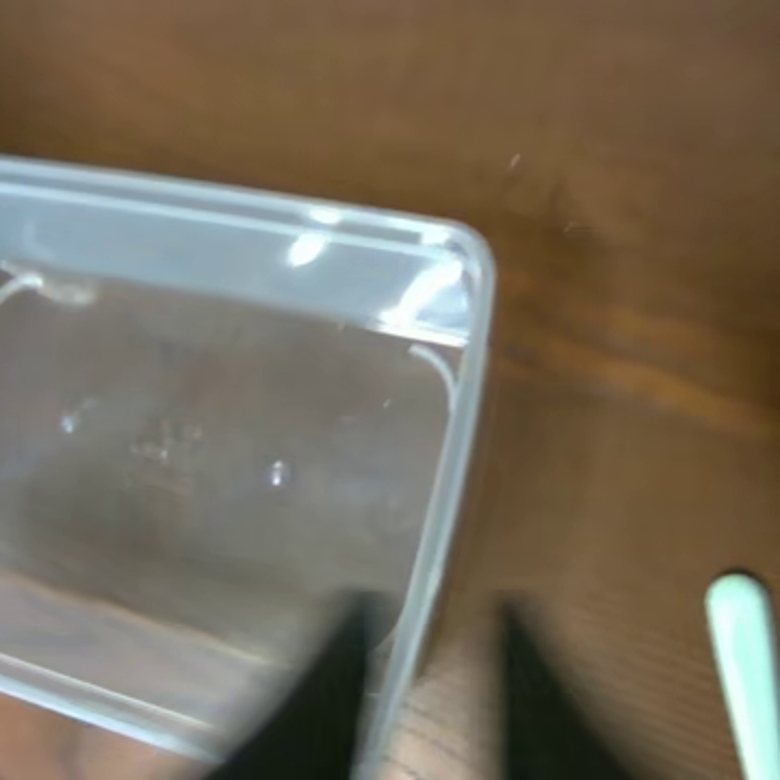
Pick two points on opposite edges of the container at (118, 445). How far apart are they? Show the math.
Physical size ≈ 19.3 cm
Opposite edges: (55, 709), (133, 173)
Apparent size = √((133 - 55)² + (709 - 173)²) = 542 px
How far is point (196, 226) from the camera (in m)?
0.286
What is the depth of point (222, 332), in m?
0.356
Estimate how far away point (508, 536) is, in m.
0.305
